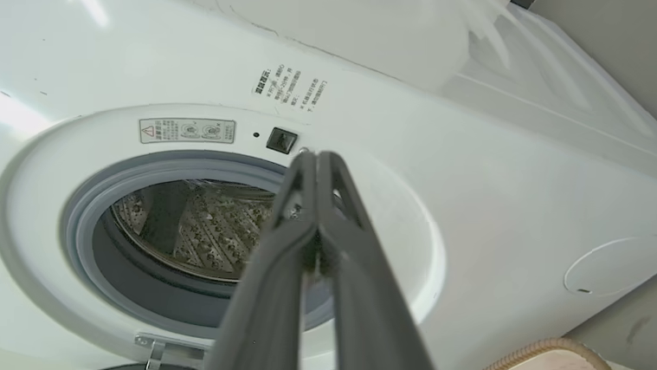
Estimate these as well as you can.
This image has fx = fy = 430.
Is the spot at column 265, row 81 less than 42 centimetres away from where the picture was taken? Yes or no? yes
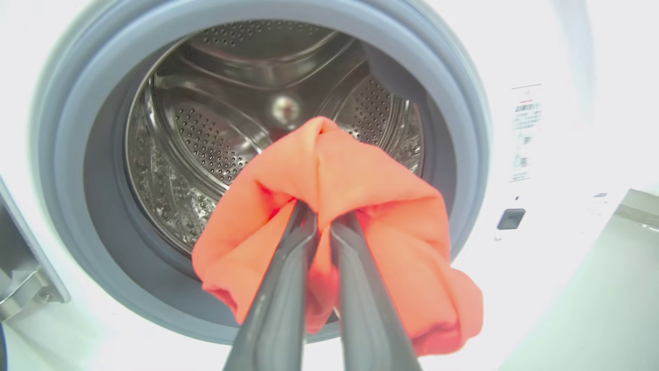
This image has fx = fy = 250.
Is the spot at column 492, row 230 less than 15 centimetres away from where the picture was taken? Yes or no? no
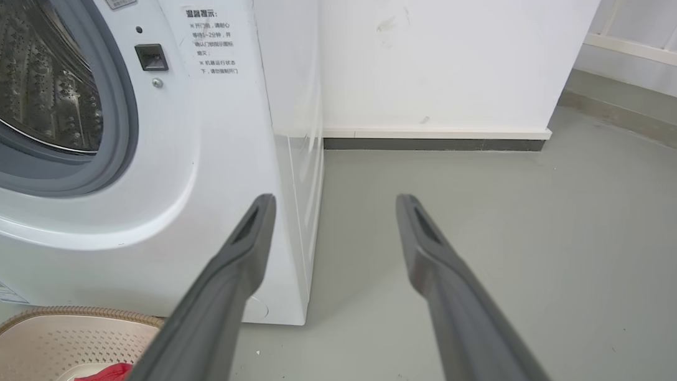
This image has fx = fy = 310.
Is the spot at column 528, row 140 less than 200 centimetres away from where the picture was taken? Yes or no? yes
